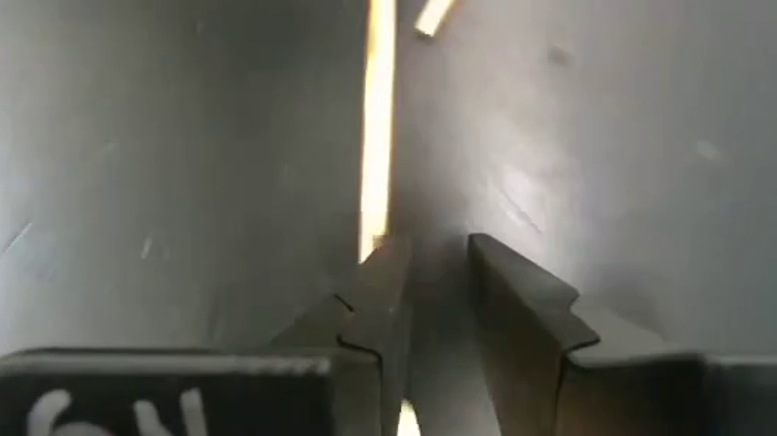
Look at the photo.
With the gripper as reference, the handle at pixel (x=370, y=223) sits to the left.
